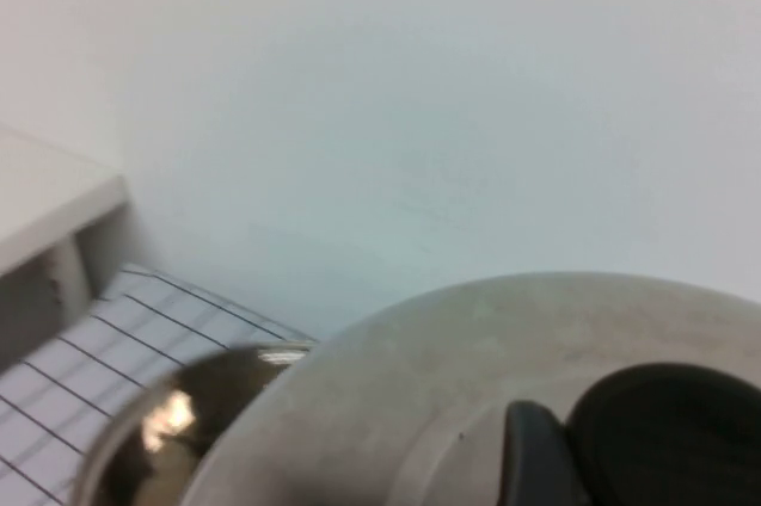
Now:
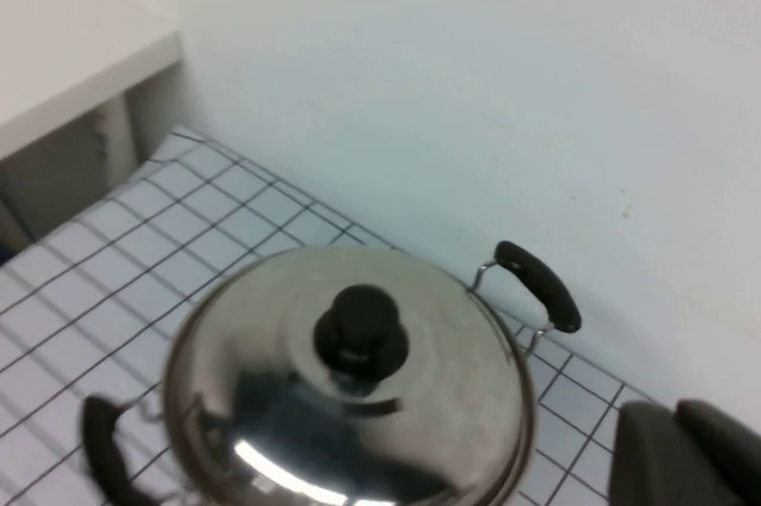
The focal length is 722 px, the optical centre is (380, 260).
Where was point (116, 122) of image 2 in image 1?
[69, 268]
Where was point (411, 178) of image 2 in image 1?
[356, 282]
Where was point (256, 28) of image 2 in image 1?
[191, 159]
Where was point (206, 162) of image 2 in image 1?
[156, 294]
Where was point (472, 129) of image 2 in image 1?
[403, 224]
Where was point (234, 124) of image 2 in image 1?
[184, 256]
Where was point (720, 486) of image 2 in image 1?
on the gripper
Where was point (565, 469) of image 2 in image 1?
out of view
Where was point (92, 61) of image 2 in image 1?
[37, 211]
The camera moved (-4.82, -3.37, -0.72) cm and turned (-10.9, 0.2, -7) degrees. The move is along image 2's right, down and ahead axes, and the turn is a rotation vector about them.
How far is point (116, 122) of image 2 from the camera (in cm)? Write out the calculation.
In image 1: (69, 268)
Lens distortion: small
Corrected for the turn = (69, 268) rotated by (10.9, -0.2, 7) degrees = (69, 90)
Shift in x = 69 - 116 = -47 px
Pixels from centre = 69 - 380 = -311 px
Depth = (focal length * move right - pixels from centre * move ahead) / shift = (722 * (-4.82) - (-311) * (-0.72)) / (-47) = (-3480.04 - 223.92) / (-47) = -3703.96 / (-47) = 78.8 cm
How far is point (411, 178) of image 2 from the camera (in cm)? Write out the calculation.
In image 1: (356, 282)
Lens distortion: small
Corrected for the turn = (356, 282) rotated by (10.9, -0.2, 7) degrees = (359, 141)
Shift in x = 359 - 411 = -52 px
Pixels from centre = 359 - 380 = -21 px
Depth = (focal length * move right - pixels from centre * move ahead) / shift = (722 * (-4.82) - (-21) * (-0.72)) / (-52) = (-3480.04 - 15.12) / (-52) = -3495.16 / (-52) = 67.2 cm
